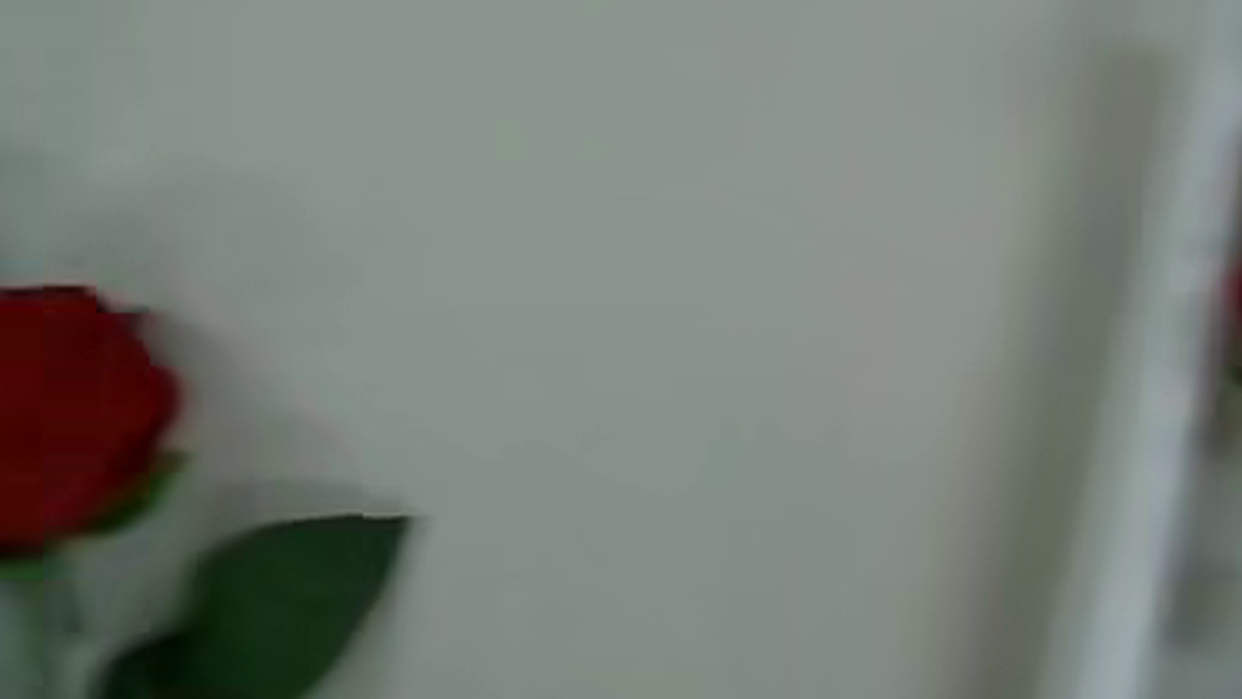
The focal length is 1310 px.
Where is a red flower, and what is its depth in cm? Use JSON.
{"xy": [34, 414], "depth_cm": 29.5}
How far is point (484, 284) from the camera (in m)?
0.340
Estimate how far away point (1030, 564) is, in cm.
31.9
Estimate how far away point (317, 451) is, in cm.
34.4
